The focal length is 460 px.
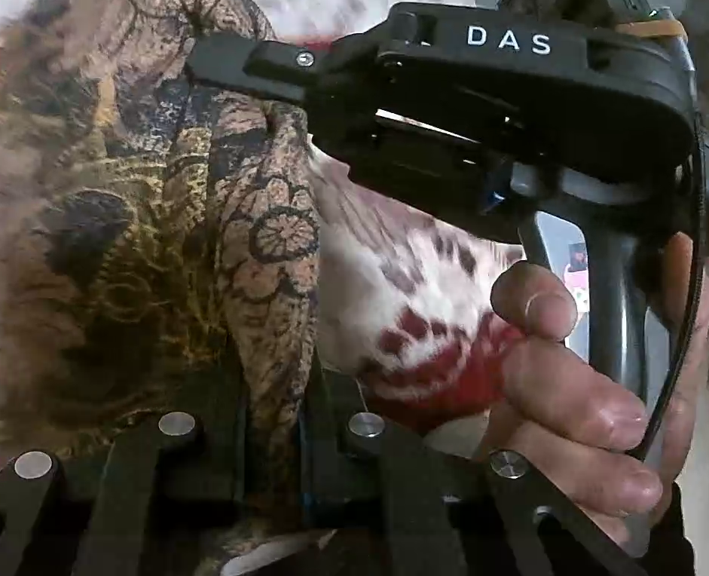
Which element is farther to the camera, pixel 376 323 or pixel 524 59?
pixel 376 323

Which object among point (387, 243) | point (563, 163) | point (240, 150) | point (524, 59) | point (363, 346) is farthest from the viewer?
point (387, 243)

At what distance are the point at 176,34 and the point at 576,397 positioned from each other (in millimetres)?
151

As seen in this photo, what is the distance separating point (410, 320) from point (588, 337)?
10.75 inches

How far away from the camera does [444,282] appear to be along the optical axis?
17.48 inches

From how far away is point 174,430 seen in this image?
7.7 cm

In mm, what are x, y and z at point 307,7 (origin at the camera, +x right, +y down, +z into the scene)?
(-53, -385, 555)

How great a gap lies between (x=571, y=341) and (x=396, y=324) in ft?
0.859

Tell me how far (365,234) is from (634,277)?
32.0 cm

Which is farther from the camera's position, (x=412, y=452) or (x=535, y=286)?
(x=535, y=286)

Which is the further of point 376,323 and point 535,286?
point 376,323

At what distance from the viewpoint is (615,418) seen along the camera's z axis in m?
0.100

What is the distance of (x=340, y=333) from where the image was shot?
34.8cm

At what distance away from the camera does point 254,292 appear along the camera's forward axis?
0.107 metres

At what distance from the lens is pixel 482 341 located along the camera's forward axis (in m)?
0.416

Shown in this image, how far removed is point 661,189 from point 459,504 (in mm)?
75

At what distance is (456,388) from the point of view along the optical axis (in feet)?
1.228

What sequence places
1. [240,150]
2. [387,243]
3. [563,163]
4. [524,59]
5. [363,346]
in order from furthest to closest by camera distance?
[387,243]
[363,346]
[240,150]
[563,163]
[524,59]

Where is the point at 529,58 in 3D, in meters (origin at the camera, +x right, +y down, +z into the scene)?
(0.035, -0.042, 0.076)

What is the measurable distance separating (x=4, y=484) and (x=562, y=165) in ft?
0.428

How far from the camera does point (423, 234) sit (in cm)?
46.7

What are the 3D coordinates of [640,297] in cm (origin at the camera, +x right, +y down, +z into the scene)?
(7.8, 0.5, 10.8)

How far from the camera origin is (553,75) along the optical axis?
7.5cm
